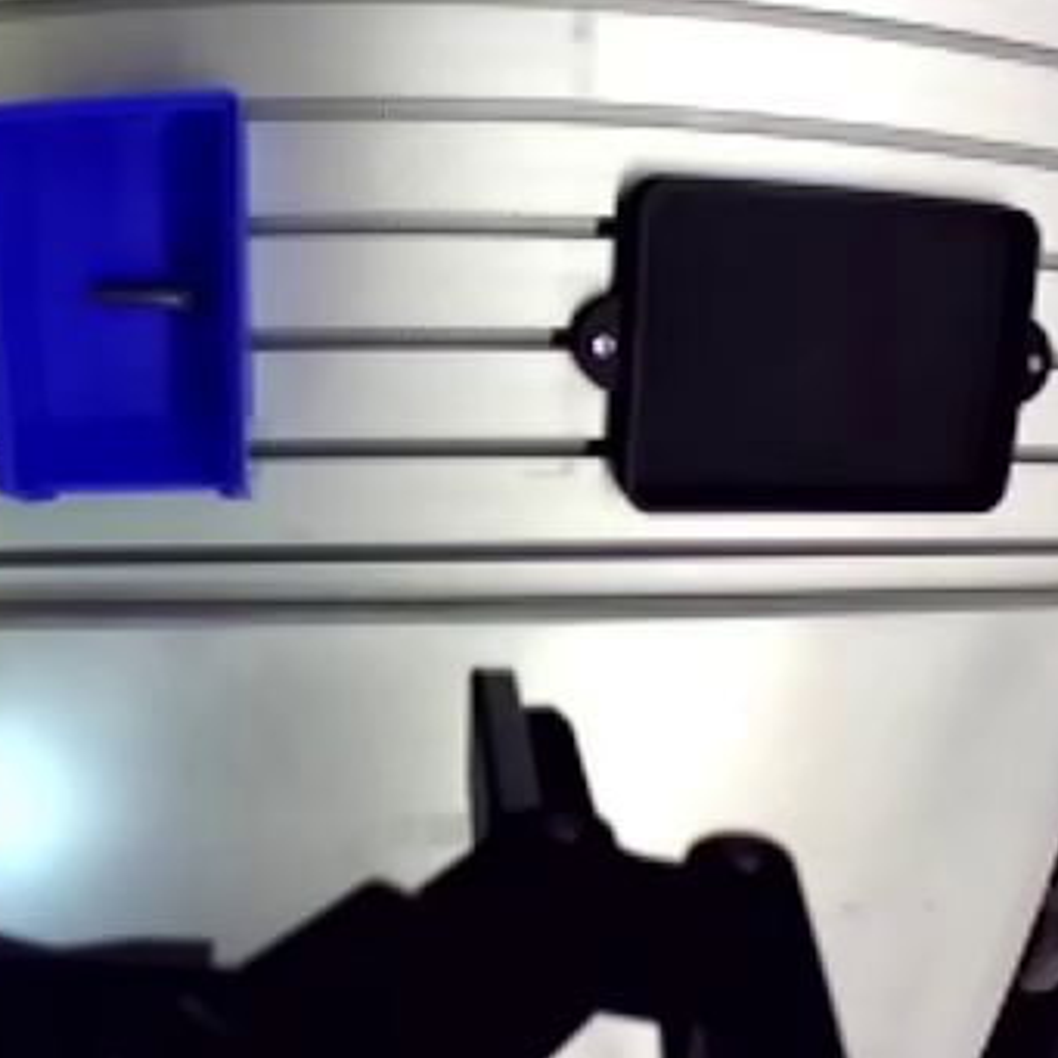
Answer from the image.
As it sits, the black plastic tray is 1.6 cm tall.
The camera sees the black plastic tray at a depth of 50.9 cm.
